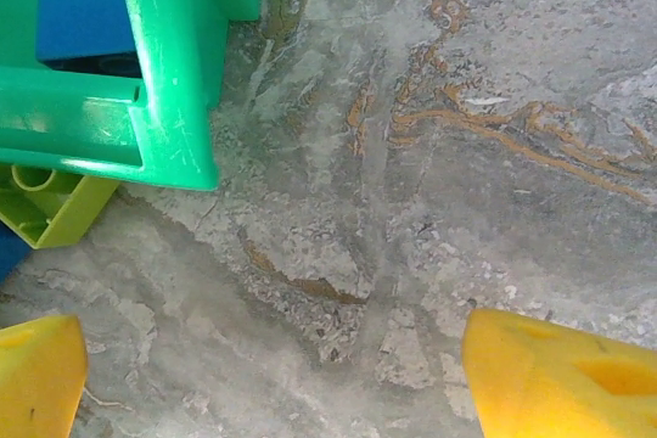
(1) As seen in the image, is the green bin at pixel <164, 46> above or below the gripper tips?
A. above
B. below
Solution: A.
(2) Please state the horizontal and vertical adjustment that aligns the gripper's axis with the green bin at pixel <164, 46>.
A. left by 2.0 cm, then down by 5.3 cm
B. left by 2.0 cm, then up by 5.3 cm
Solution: B.
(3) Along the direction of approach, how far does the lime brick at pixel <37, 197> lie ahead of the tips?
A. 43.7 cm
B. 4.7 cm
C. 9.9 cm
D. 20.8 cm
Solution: B.
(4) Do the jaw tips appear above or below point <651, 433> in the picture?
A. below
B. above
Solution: B.
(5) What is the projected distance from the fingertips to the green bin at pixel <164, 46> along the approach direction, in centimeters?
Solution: 1.5 cm.
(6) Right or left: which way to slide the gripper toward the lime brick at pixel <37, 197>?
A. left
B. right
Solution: A.
